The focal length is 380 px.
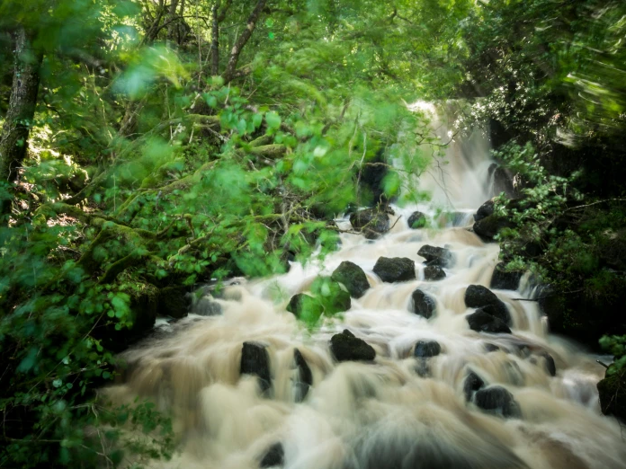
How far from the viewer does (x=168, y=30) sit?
6.47m

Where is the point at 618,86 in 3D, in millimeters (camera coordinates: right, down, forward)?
(3019, -1466, 3867)

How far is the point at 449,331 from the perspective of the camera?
22.9 ft

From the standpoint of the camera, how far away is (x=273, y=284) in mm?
3314

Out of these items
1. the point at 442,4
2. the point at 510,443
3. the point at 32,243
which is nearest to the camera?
the point at 32,243

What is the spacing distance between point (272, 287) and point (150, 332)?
13.4 ft

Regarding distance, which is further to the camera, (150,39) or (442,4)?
(442,4)

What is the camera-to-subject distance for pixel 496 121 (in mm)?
12468

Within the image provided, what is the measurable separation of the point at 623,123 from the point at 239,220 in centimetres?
638

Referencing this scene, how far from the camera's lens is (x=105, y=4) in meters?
3.74

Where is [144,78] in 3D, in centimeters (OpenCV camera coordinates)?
(-181, -167, 395)

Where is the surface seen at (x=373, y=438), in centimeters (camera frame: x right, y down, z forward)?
(75, 252, 470)

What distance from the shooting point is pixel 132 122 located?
495 cm

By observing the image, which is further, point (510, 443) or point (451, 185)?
point (451, 185)

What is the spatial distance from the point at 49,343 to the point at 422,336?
565cm

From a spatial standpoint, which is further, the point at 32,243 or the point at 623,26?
the point at 623,26

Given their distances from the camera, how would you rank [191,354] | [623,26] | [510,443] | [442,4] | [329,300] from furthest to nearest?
[442,4] > [191,354] > [510,443] > [623,26] > [329,300]

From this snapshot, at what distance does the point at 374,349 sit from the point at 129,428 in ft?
12.2

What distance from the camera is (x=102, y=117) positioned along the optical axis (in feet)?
17.0

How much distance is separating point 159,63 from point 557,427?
251 inches

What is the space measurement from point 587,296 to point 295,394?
519 centimetres

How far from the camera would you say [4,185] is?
3.12m

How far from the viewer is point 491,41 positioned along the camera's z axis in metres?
8.38
